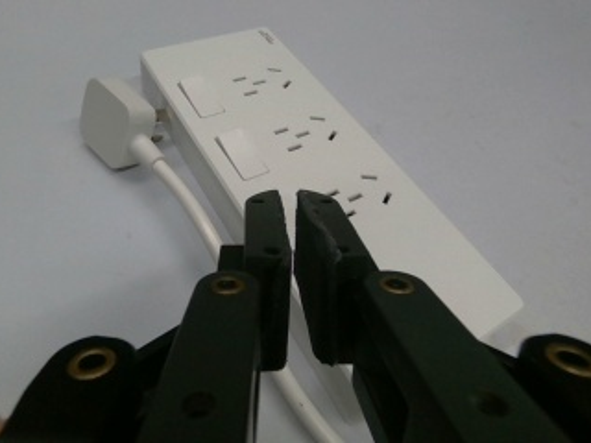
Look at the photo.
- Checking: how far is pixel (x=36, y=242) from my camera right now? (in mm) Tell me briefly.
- Pixel (x=36, y=242) sits 167 mm from the camera.
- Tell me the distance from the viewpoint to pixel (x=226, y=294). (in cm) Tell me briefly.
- Looking through the camera, pixel (x=226, y=294) is about 6.7 cm away.
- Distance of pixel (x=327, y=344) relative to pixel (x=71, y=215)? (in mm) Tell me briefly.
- Straight-line distance, pixel (x=71, y=215) to pixel (x=327, y=344): 150 mm.
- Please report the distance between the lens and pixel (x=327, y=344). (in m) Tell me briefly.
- Pixel (x=327, y=344) has a depth from the camera of 0.083 m.
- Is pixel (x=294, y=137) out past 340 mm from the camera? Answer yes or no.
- No.
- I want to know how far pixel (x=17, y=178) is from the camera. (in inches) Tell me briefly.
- Relative to the camera, pixel (x=17, y=178) sits at a depth of 7.2 in.
